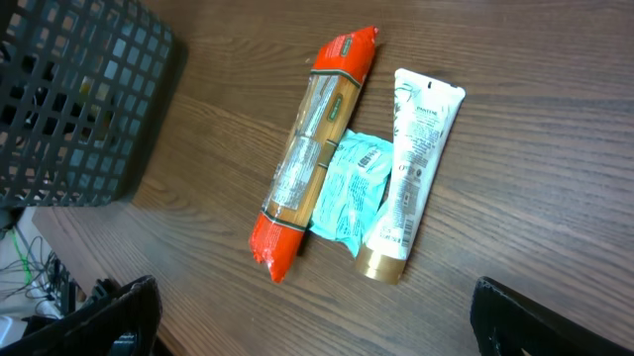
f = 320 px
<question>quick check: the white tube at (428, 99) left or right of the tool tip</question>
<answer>Right.</answer>
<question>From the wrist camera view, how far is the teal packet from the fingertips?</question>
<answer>25.2 centimeters.</answer>
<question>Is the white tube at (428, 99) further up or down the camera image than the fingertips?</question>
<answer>Up.</answer>
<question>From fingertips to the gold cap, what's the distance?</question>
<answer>22.2 centimeters.</answer>
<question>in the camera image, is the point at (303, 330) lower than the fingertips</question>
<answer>Yes.</answer>
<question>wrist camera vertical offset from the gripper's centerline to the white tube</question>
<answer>Up by 1.0 centimeters.</answer>
